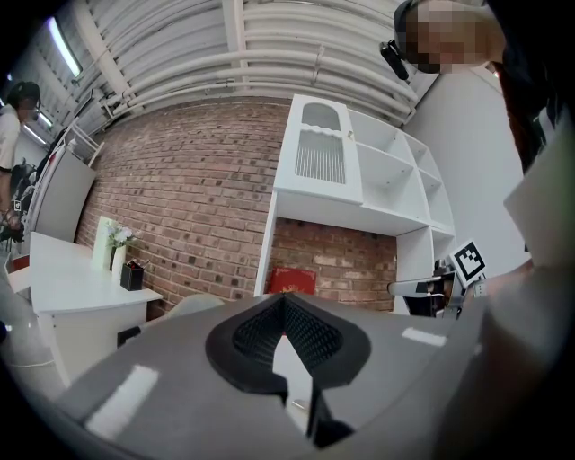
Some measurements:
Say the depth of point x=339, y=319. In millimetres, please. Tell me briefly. The z-distance from the camera to point x=339, y=319 is 65 mm.
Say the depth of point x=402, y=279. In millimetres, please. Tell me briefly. The z-distance from the camera to point x=402, y=279 is 562 mm.
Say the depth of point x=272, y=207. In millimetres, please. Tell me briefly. The z-distance from the camera to point x=272, y=207 is 403 mm.
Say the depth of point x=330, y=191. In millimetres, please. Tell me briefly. The z-distance from the camera to point x=330, y=191 is 413 mm.
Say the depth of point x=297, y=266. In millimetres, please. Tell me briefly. The z-distance from the camera to point x=297, y=266 is 669 mm.
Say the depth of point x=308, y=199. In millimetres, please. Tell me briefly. The z-distance from the camera to point x=308, y=199 is 448 mm.
